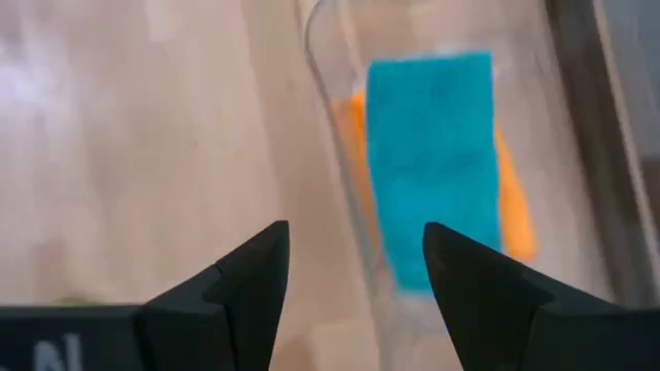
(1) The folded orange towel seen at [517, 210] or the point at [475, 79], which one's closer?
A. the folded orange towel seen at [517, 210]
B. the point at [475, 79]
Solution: B. the point at [475, 79]
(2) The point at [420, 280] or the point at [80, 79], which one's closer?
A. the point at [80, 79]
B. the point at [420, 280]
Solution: B. the point at [420, 280]
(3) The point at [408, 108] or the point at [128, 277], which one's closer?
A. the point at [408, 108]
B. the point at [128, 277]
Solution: A. the point at [408, 108]
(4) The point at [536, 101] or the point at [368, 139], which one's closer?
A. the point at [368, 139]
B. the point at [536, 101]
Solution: A. the point at [368, 139]
